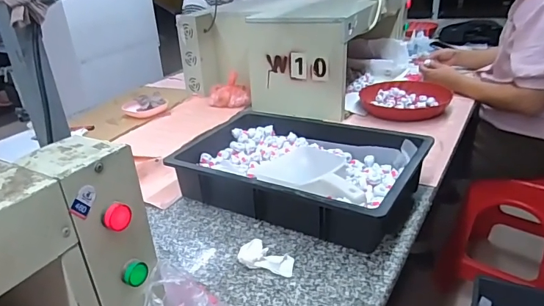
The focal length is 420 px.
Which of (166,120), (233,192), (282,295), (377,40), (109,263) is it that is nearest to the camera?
(109,263)

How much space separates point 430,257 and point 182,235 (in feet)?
3.850

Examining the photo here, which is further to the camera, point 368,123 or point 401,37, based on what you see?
point 401,37

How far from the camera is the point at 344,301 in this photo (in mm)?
601

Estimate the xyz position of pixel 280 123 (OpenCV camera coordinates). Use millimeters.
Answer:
(21, -76, 1106)

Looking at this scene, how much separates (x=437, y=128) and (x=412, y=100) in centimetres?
20.4

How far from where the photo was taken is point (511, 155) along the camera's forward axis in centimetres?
153.3

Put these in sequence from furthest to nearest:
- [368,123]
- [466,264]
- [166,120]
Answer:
[466,264], [166,120], [368,123]

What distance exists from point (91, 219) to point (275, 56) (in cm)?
104.7

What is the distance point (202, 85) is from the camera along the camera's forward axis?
5.544 feet

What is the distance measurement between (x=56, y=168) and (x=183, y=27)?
1.359m

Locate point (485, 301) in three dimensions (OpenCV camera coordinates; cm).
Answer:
(75.2, 52.7, 152.6)

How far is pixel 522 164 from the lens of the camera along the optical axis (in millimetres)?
1529

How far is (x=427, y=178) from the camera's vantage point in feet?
3.059

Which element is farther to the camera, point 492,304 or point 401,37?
point 401,37

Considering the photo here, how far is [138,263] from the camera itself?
435 mm

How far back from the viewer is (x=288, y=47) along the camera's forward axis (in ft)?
4.325

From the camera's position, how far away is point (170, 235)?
0.777 m

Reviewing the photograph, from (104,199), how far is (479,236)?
6.977ft

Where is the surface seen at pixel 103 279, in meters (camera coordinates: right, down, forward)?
(-0.175, 0.131, 0.412)

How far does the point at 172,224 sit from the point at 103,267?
40.4cm

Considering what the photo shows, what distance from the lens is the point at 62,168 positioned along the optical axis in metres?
0.377

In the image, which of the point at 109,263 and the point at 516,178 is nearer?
the point at 109,263
